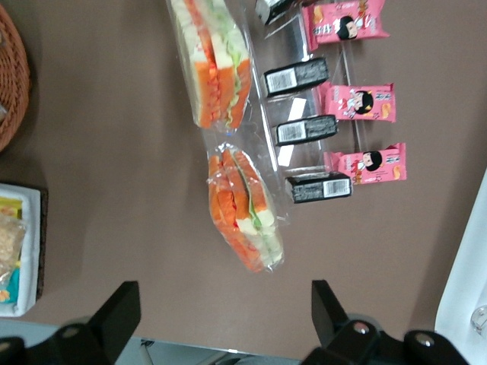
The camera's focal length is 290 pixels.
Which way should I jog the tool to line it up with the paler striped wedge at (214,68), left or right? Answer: left
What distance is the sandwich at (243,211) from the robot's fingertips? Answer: 0.099 m
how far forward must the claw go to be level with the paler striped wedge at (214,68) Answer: 0.087 m
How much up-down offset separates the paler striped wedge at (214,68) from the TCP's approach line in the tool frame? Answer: 0.131 m up
